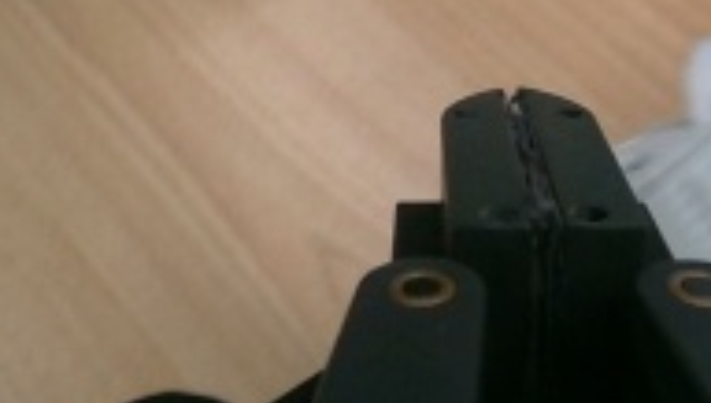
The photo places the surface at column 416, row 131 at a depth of 20 cm.
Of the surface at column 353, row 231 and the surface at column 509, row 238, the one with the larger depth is the surface at column 353, row 231.
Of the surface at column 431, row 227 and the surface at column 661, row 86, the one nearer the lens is the surface at column 431, row 227.
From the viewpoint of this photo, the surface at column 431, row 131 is 20 cm away.
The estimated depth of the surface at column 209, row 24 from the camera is 21 cm.
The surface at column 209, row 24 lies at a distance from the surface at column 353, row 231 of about 7 cm.
